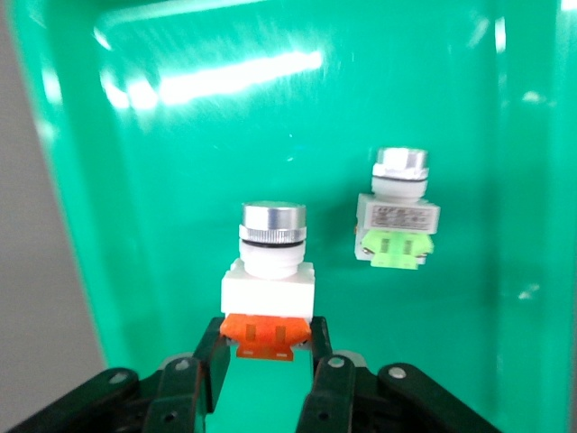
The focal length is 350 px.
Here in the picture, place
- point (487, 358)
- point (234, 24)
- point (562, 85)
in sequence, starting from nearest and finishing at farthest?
point (562, 85) → point (234, 24) → point (487, 358)

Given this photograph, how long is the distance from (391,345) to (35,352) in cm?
23.9

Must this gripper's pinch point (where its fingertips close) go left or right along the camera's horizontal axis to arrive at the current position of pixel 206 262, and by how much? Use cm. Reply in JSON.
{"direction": "left", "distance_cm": 4.2}

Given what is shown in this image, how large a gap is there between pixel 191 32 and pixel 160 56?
22 mm

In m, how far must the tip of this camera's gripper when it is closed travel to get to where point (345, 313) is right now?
0.070

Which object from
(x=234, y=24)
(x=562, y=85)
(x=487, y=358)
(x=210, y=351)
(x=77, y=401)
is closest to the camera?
(x=77, y=401)

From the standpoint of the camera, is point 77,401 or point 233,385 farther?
point 233,385

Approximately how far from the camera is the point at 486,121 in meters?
0.188

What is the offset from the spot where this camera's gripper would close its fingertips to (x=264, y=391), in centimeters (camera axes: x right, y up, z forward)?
(-0.8, -5.2, 6.9)

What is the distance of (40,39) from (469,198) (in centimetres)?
23.6

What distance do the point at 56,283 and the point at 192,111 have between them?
14.3cm

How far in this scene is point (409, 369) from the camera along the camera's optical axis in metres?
0.110

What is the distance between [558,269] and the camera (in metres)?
0.177

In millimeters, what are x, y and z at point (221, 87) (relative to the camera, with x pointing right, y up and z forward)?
(-38, 73, 190)

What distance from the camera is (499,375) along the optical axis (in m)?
0.220

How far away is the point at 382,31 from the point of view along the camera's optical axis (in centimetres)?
18.0

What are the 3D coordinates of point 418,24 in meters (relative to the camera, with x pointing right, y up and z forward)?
(0.066, 0.101, 0.179)

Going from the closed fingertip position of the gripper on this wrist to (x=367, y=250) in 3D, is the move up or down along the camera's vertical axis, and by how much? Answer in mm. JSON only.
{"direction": "up", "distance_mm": 47}

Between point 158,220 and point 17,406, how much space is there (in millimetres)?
178

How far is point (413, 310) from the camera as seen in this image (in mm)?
215

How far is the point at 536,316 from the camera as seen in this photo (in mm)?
190

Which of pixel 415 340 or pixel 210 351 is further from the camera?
pixel 415 340

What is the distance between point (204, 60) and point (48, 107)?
0.082m

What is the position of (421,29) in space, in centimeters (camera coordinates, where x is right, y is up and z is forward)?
(6.7, 9.9, 17.9)

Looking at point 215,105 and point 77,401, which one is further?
point 215,105

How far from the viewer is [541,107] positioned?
16.8 centimetres

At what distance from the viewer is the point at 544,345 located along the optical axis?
0.620 ft
